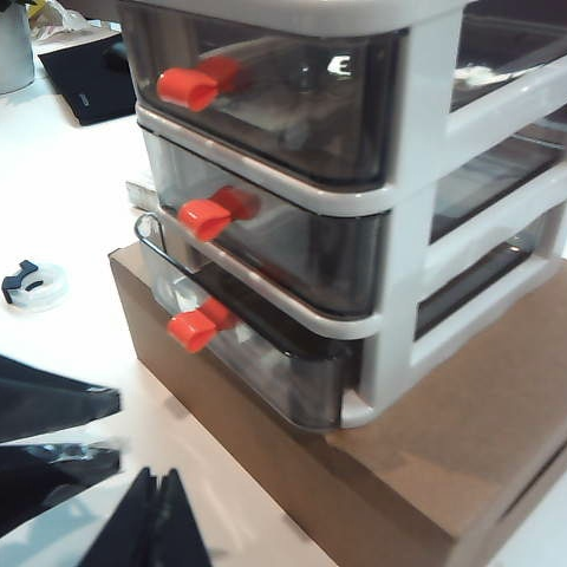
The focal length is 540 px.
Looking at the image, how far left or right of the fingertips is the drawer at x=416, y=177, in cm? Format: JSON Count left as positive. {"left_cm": -6.5}
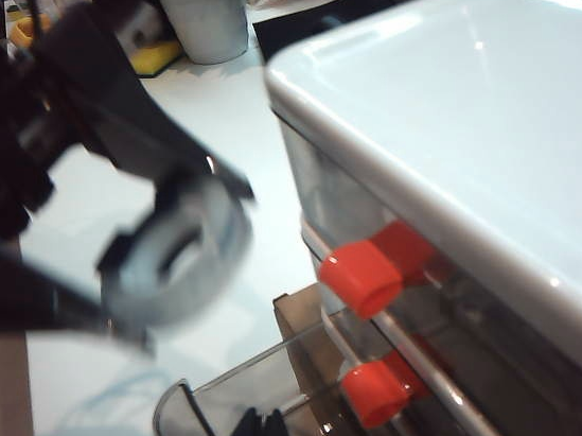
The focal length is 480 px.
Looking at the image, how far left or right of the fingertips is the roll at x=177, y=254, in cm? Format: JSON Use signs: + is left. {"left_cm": 3.2}
